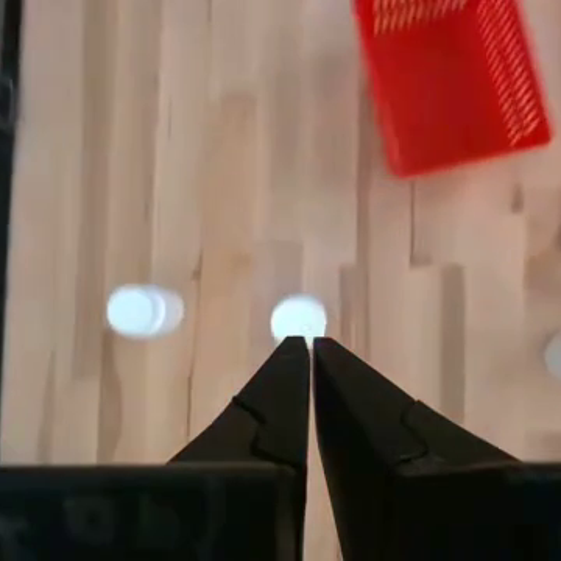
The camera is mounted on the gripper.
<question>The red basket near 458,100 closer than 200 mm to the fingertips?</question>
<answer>Nope</answer>
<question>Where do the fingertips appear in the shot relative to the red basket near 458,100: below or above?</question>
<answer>Below</answer>
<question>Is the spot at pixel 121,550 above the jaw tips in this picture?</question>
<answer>Nope</answer>
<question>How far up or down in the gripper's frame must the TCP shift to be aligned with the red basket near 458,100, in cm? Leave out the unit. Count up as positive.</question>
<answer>4.6</answer>
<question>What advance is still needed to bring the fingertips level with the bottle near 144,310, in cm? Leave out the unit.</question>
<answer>24.4</answer>
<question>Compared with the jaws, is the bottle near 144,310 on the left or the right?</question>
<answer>left</answer>
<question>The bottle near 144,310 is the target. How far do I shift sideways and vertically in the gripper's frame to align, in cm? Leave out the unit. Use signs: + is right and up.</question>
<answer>-10.5, -9.8</answer>
